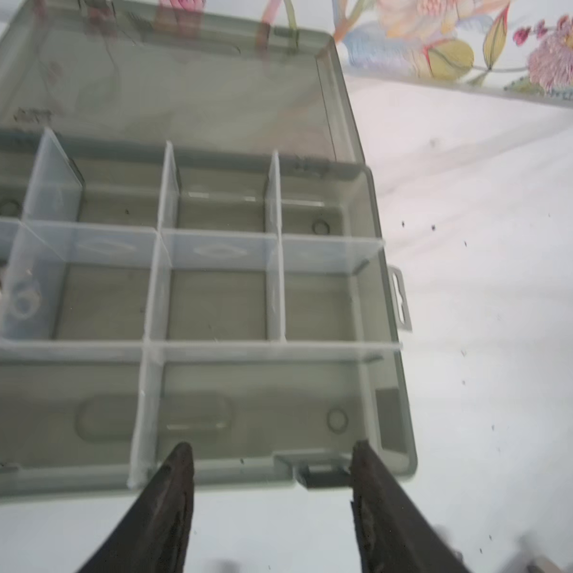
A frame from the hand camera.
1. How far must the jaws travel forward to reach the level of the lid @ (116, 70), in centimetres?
about 28.7 cm
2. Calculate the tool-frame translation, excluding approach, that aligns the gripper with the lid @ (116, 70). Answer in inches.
left by 5.5 in / up by 4.5 in
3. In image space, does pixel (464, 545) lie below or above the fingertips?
below
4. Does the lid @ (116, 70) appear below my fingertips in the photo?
no
